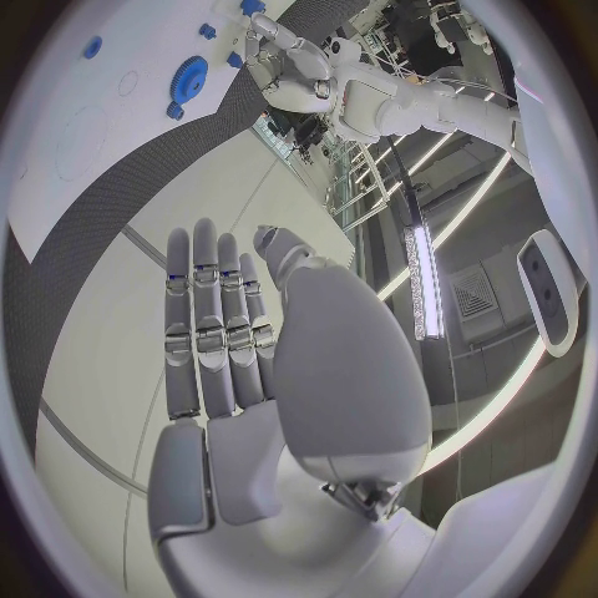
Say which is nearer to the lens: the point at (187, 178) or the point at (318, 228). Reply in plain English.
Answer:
The point at (187, 178) is closest.
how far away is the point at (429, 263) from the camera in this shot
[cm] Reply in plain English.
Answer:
The camera is 54.1 cm from the point at (429, 263).
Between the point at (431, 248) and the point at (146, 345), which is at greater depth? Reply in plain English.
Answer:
My answer is the point at (146, 345).
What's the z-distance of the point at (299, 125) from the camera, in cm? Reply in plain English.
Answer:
I'd say 153.1 cm.
